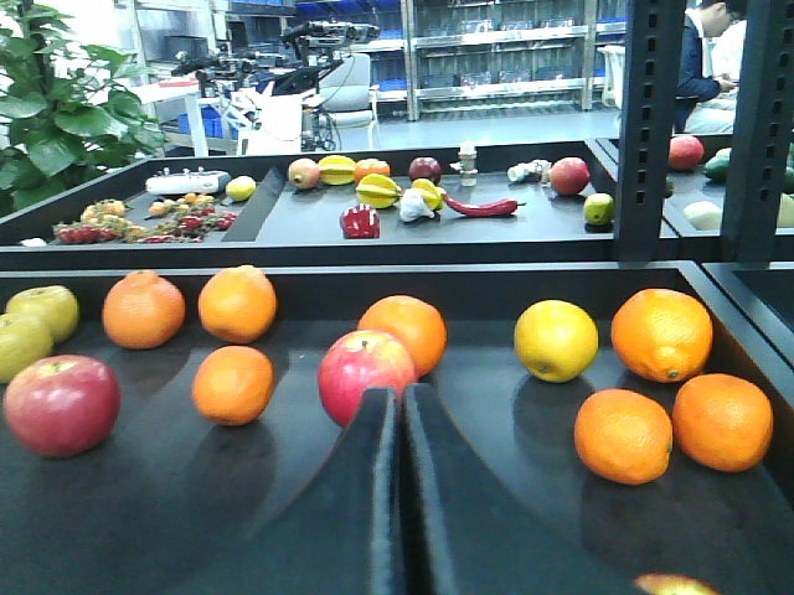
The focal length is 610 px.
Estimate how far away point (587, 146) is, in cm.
132.0
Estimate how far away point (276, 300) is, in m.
0.780
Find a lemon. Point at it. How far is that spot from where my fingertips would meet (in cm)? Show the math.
Where the fingertips would meet: pixel (396, 433), depth ≈ 12.0 cm
Lemon: pixel (555, 337), depth ≈ 59.6 cm
Forward = object depth − fingertip depth = 59.6 − 12.0 = 47.6 cm
Right of the fingertips ≈ 15.4 cm
Down from the fingertips ≈ 2.6 cm
Total distance = √(forward² + right² + down²) = √(47.6² + 15.4² + 2.6²) = 50.1 cm
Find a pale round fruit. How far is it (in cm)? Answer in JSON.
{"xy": [26, 337], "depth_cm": 71.3}
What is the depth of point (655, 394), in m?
0.585
